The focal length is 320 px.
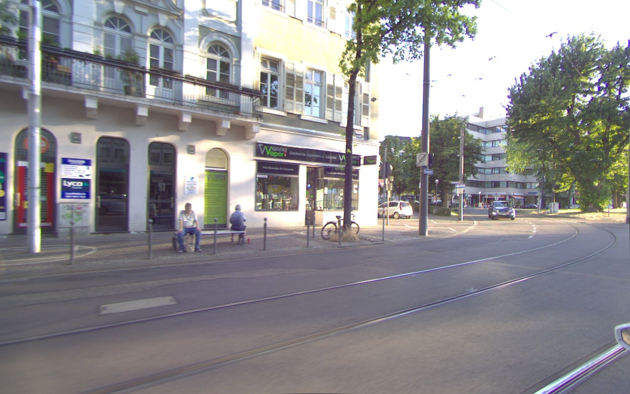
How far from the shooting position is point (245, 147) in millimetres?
14016

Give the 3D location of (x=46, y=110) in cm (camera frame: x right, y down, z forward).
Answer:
(-864, -271, 1029)

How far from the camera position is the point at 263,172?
573 inches

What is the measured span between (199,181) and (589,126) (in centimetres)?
4532

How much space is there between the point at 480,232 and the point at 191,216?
41.9ft

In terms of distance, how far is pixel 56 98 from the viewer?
10.4 metres

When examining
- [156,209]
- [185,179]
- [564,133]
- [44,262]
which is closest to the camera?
[44,262]

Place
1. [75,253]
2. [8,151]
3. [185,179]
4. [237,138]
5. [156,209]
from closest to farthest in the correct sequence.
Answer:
[75,253], [8,151], [185,179], [237,138], [156,209]

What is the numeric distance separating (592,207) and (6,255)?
1951 inches

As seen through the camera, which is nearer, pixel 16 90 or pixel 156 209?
pixel 16 90

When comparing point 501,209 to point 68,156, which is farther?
point 501,209

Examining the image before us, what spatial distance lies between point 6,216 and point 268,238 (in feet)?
26.1

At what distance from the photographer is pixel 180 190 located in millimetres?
12589

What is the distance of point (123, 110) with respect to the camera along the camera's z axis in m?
11.5

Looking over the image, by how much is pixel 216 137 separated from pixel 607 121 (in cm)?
4273

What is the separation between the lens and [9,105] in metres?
9.81

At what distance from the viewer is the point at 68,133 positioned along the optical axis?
10.6 m

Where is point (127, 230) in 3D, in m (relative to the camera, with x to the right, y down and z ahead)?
(-6.80, 1.08, 11.60)

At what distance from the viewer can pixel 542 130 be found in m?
43.1

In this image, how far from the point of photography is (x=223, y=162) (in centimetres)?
1424

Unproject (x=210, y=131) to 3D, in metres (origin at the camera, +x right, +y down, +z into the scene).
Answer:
(-4.35, -2.65, 13.17)

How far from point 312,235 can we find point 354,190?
5.90m

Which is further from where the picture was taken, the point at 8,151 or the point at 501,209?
the point at 501,209
